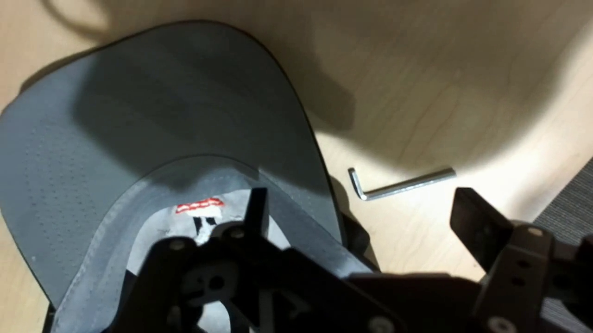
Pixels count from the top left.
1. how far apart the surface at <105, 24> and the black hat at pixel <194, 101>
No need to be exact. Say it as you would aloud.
seven centimetres
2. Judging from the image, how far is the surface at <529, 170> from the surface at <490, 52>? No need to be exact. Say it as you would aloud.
seven centimetres
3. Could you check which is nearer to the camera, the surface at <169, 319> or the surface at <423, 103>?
the surface at <169, 319>
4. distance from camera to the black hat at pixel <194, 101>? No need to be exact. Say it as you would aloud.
eighteen centimetres
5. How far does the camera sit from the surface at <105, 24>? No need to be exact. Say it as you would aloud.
eighteen centimetres
